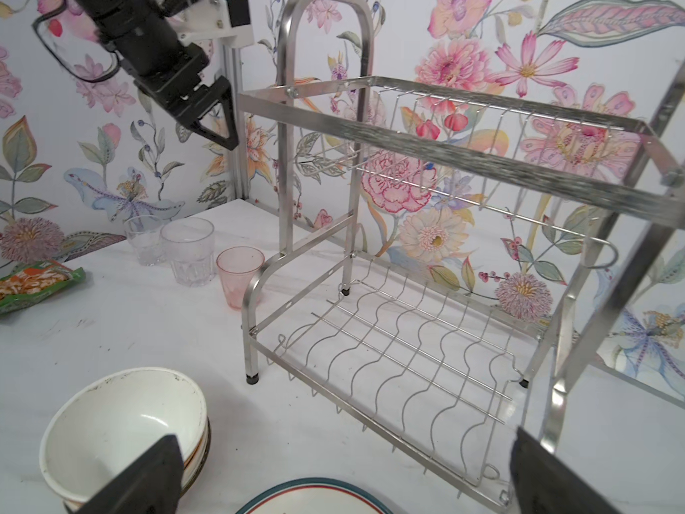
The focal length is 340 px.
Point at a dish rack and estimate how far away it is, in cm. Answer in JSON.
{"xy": [417, 357], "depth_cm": 50.8}
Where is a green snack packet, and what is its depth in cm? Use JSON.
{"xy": [28, 286], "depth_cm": 50.9}
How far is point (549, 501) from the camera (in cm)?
7.8
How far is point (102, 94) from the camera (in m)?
0.618
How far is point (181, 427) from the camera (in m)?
0.322
